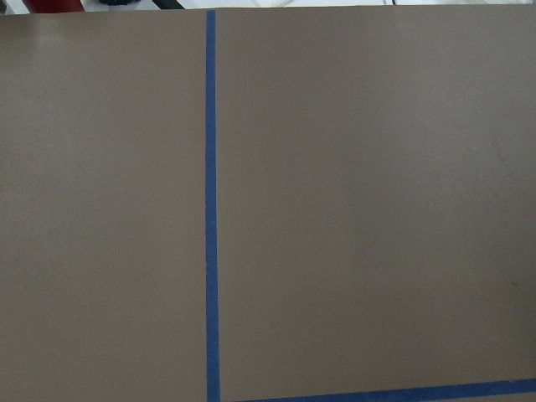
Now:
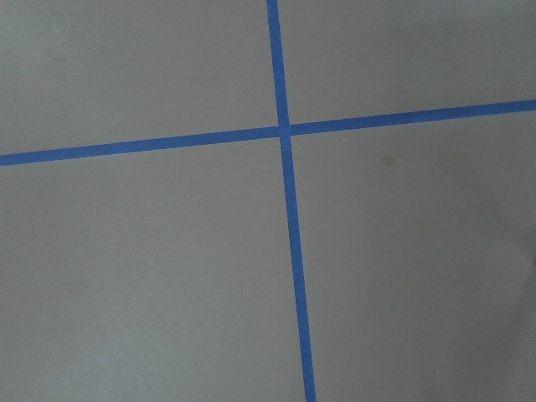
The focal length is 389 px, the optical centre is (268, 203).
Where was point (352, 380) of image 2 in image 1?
out of view
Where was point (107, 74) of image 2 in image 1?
[21, 327]
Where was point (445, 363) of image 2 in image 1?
out of view
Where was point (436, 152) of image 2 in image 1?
out of view
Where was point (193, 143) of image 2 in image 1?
out of view
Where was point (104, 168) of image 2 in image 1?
out of view
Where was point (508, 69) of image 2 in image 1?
[465, 345]
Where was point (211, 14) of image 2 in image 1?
[148, 269]
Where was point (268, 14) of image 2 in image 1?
[207, 273]
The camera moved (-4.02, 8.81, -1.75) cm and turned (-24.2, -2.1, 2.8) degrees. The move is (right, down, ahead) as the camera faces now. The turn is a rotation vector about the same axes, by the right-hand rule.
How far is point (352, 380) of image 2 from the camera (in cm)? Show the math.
In image 1: out of view, so can't triangulate
Depth by eye ~ 36.8 cm
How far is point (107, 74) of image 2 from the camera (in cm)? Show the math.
In image 1: (21, 327)
Lens distortion: small
Without the rotation = (21, 327) rotated by (24.2, 2.1, -2.8) degrees = (53, 169)
Parallax in y = 169 - 74 = 95 px
Pixels from centre = 169 - 203 = -34 px
Depth = (focal length * move down - pixels from centre * move ahead) / parallax = (389 * 8.81 - (-34) * (-1.75)) / 95 = (3427.09 - 59.5) / 95 = 3367.59 / 95 = 35.4 cm
